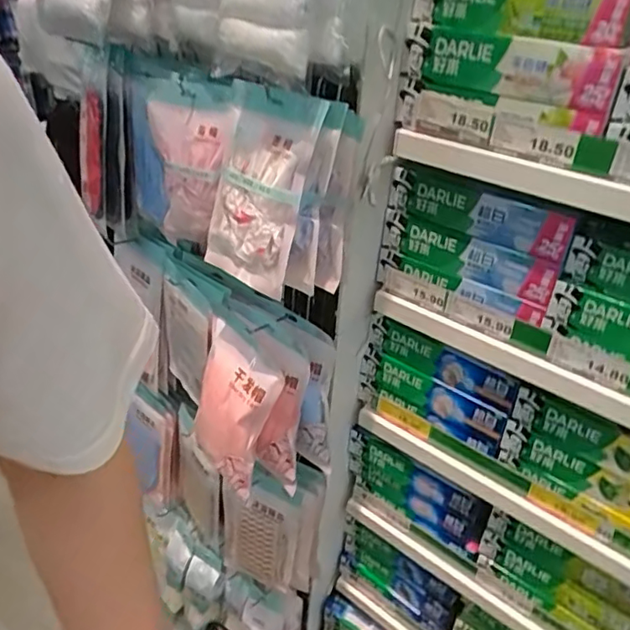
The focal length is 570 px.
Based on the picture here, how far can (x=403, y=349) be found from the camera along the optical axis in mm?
839

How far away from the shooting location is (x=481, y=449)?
31.92 inches

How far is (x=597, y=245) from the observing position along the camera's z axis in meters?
0.631

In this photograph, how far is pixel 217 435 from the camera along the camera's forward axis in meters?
0.746

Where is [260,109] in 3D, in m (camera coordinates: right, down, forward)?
(-0.057, -0.214, 0.590)

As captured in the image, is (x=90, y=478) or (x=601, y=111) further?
(x=601, y=111)

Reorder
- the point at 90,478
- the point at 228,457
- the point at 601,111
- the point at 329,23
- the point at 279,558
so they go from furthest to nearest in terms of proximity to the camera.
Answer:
the point at 279,558 > the point at 228,457 > the point at 601,111 > the point at 329,23 > the point at 90,478

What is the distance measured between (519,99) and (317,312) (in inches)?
13.78

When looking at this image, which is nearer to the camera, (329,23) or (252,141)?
(329,23)

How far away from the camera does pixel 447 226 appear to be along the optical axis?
0.716m

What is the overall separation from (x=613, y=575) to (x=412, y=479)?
30.2cm

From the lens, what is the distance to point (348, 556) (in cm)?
114.3

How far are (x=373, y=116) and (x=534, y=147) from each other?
0.606ft

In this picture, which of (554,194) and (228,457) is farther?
(228,457)

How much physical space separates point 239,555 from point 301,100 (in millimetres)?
803

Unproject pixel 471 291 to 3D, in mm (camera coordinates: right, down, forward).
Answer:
(202, -31, 732)

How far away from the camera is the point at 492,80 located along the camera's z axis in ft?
2.073

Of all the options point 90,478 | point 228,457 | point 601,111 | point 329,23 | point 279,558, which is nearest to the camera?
point 90,478

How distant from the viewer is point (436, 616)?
1034 mm

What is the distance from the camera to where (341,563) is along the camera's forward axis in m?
1.154

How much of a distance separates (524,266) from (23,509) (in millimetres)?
574

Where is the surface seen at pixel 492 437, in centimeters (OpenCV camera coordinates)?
(24.7, 17.1, 79.3)

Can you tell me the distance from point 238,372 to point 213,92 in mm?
333
